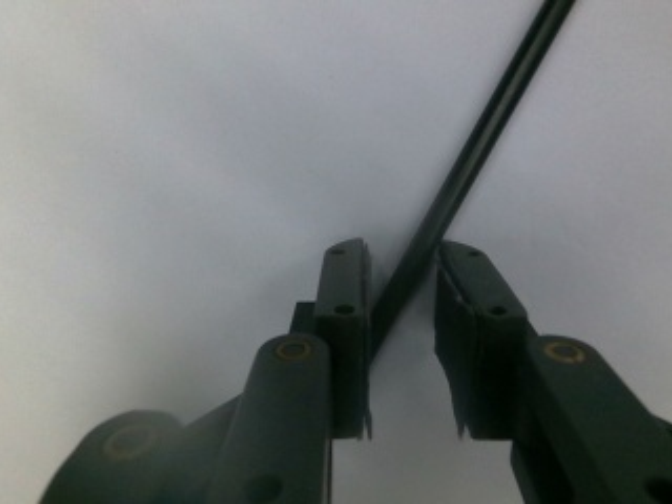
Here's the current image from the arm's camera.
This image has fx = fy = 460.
Compute the depth of the thin black pen at (484, 135) in camera coordinates. I need it in cm. Roughly is fine. Depth: 10 cm.
What's the depth to the spot at pixel (591, 82) (cm)? Roughly is fine. Approximately 10 cm.
Quick check: how far is the spot at pixel (198, 236) from the thin black pen at (484, 135) (cm)? Roughly is fine. It comes to 7 cm.
Guess how far the spot at pixel (431, 124) is from the lens. I need it in cm. Roughly is fine. Roughly 10 cm.
From where the camera sits, does the spot at pixel (465, 322) lie nearer than the spot at pixel (534, 232)? Yes
Depth reading at the spot at pixel (198, 236) (cm)? Roughly is fine. It's 11 cm away.
need distance the spot at pixel (591, 82) to the spot at pixel (431, 124)
I need it in cm. Roughly is fine. Around 4 cm.
Tell me the distance from the viewpoint to the spot at pixel (639, 286). I need it in cm. Roughly is fine. Roughly 10 cm from the viewpoint.
